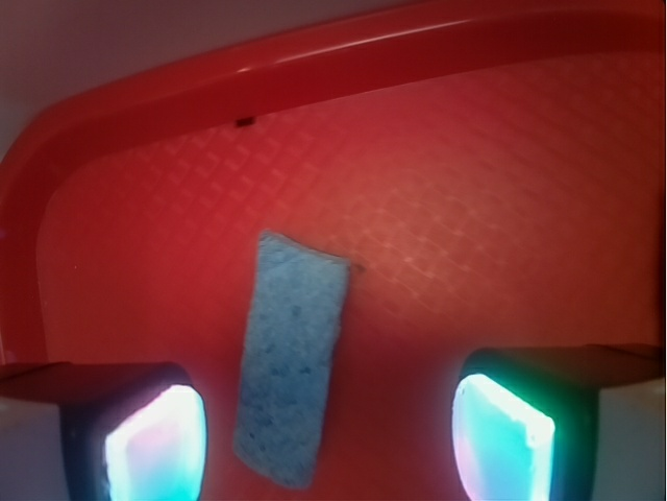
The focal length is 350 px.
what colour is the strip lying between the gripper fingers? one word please blue
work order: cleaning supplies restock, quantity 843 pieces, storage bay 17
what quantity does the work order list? 843 pieces
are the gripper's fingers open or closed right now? open, spread apart
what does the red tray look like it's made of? plastic, by the look of it
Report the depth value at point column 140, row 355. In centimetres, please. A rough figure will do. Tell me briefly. In camera coordinates, point column 140, row 355 has a depth of 12cm.
